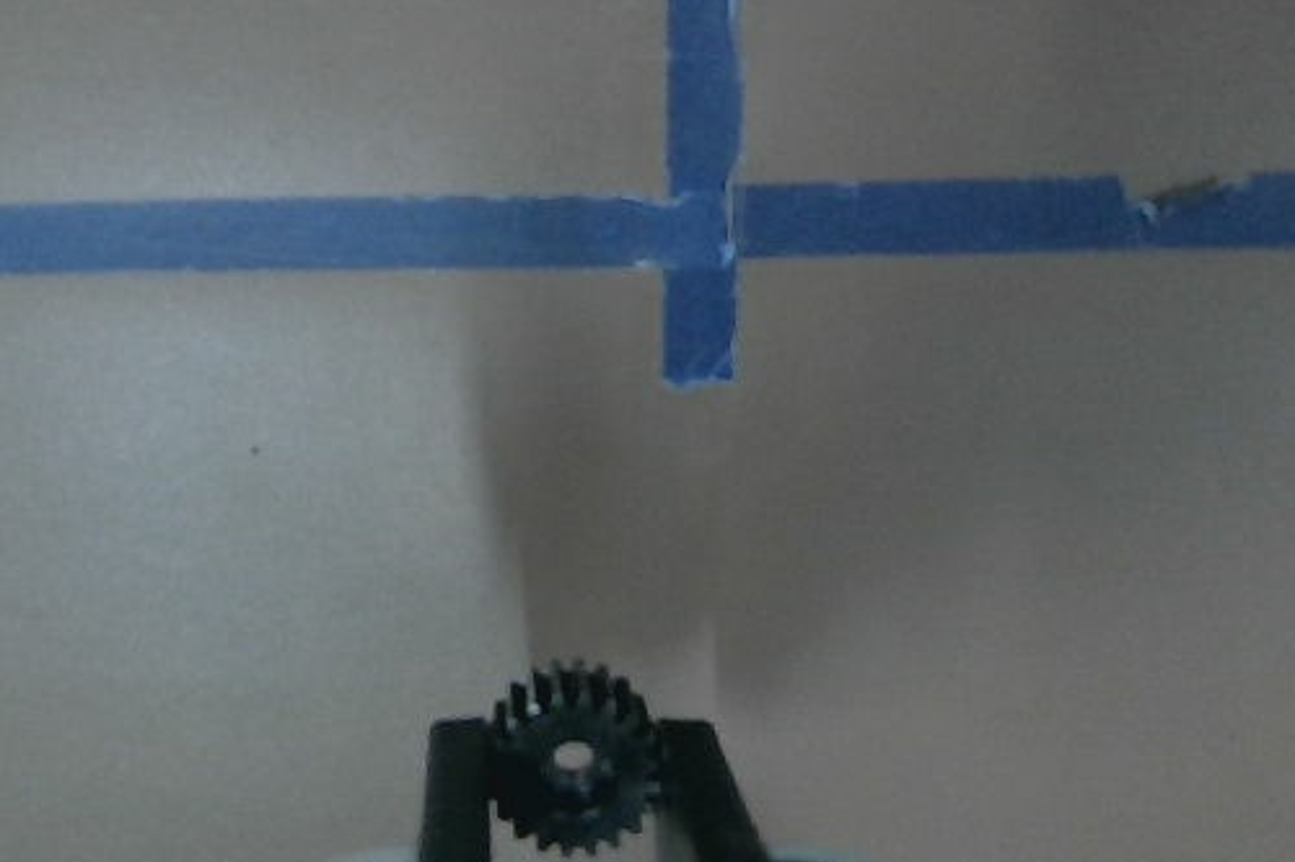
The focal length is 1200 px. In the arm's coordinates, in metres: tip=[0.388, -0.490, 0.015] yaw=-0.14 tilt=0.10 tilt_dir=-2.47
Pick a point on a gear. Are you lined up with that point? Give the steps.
Gear: pixel (576, 744)
Where the gripper would land: (570, 795)
Offset right in the picture ≈ 0.000 m
Offset up in the picture ≈ 0.012 m
Picture right, in the arm's axes = (cos(yaw), sin(yaw)) = (cos(-0.14), sin(-0.14)) = (0.990, -0.140)
Picture up, in the arm's axes = (-sin(yaw), cos(yaw)) = (0.140, 0.990)
Move = offset right × picture right + offset up × picture up = 0.000 × (0.990, -0.140) + 0.012 × (0.140, 0.990) = (0.002, 0.012) m
Target = tip + move = (0.388, -0.490) + (0.002, 0.012) = (0.390, -0.478) m
Distance to move = √(0.002² + 0.012²) = 0.012 m
Lined up (within 0.02 m)? 0.012 < 0.02, so yes
